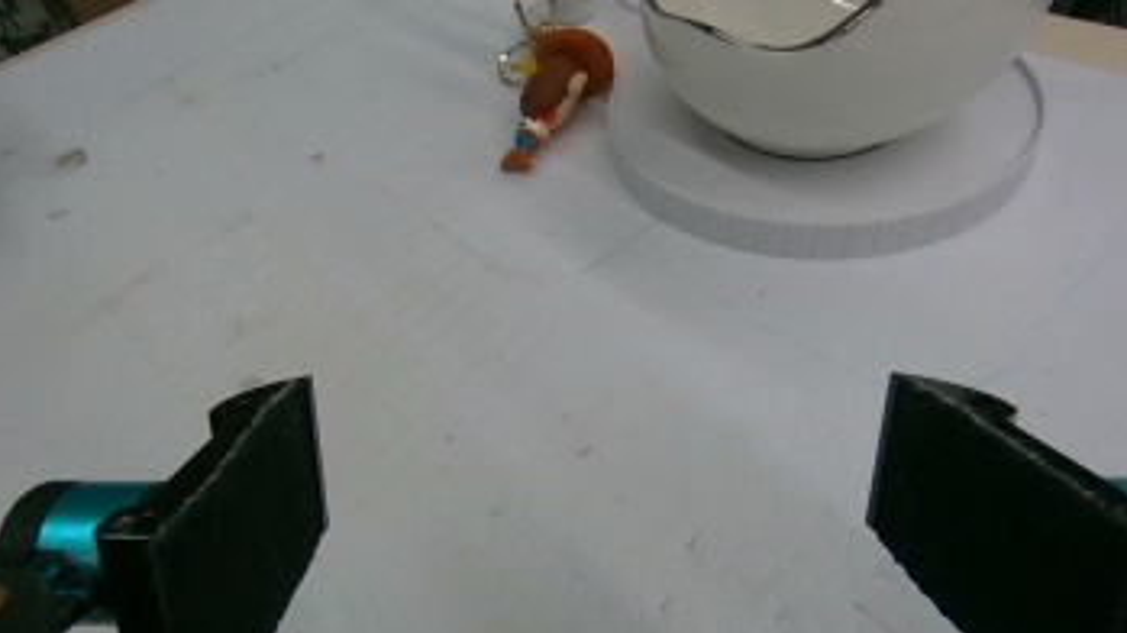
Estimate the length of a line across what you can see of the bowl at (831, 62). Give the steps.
Real size ≈ 10.2 cm
Edges: (670, 79), (992, 79)
Size in the image = 992 − 670 = 322 px
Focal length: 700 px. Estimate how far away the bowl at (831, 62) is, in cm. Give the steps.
Depth = focal length × real size / size in the image = 700 × 10.2 / 322 = 22.2 cm
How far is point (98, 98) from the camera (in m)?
0.435
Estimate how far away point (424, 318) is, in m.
0.260
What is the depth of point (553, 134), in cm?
32.5
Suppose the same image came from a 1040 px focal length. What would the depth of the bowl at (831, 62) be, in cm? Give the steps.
Depth = focal length × real size / size in the image = 1040 × 10.2 / 322 = 32.9 cm
